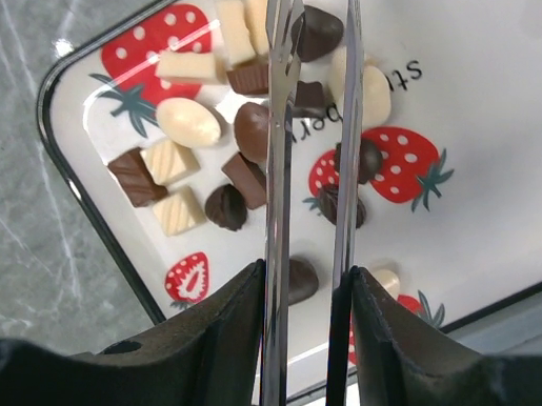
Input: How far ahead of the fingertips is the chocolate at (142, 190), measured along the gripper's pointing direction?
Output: The forward distance from the fingertips along the approach axis to the chocolate at (142, 190) is 9.9 centimeters.
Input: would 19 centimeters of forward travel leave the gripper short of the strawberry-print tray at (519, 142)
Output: No.
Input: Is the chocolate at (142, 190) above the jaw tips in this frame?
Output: Yes.
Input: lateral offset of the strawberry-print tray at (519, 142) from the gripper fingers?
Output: Centering the tool tip on the strawberry-print tray at (519, 142) calls for a sideways translation of 12.8 centimeters to the right.
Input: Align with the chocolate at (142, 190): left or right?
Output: Compared with the jaws, the chocolate at (142, 190) is off to the left.
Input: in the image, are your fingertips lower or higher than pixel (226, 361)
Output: In the image, the fingertips appear higher than pixel (226, 361).
